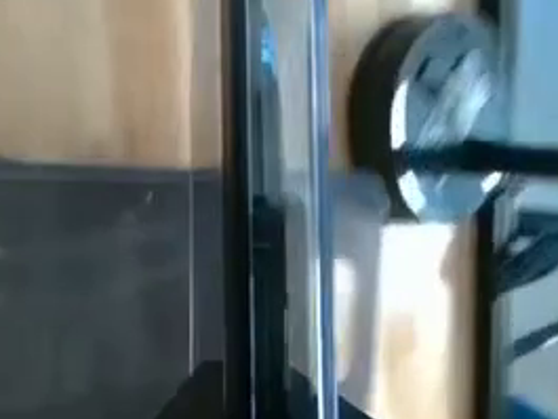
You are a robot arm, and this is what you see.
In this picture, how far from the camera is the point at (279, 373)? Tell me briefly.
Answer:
Roughly 7.8 cm.
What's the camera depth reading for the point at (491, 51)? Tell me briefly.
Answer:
Depth: 44.3 cm.
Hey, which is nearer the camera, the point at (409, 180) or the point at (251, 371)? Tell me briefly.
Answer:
The point at (251, 371) is nearer.
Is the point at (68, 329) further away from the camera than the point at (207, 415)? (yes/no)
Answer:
yes
